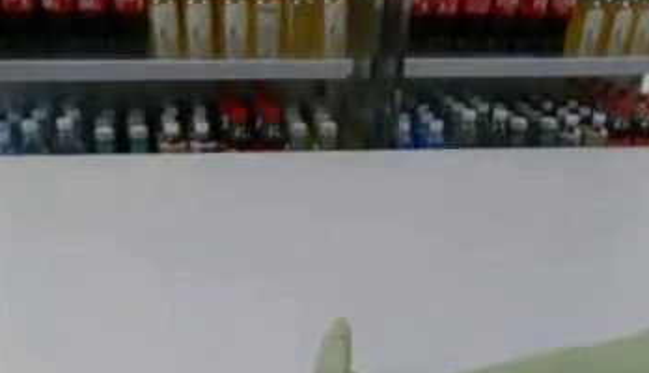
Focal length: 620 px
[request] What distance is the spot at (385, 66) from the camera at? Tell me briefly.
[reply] Approximately 130.1 cm.
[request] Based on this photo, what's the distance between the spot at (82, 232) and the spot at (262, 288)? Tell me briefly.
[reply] Around 14.4 cm.
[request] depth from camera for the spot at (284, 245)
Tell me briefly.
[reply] Roughly 42.1 cm from the viewpoint.
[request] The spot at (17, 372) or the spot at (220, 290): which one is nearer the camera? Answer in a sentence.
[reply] The spot at (17, 372) is nearer the lens.
